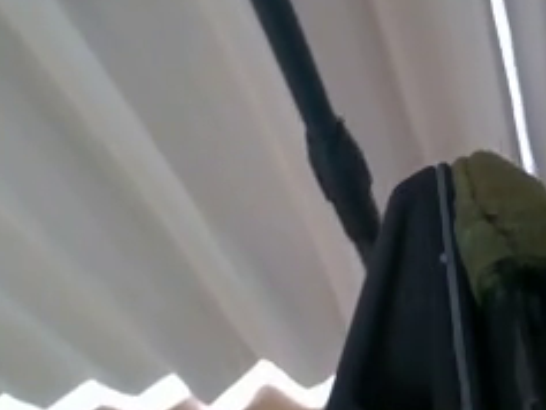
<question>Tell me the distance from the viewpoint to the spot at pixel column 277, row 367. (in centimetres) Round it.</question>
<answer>Roughly 130 centimetres.</answer>
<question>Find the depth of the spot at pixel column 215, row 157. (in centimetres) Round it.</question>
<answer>Roughly 89 centimetres.</answer>
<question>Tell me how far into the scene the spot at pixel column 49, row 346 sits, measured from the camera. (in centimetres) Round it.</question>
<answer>Roughly 131 centimetres.</answer>
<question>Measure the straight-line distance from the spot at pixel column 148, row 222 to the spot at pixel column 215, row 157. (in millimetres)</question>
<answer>Roughly 179 millimetres.</answer>
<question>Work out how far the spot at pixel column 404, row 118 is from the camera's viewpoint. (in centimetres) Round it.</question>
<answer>Roughly 83 centimetres.</answer>
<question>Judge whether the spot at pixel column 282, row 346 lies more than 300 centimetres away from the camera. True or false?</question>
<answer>False.</answer>
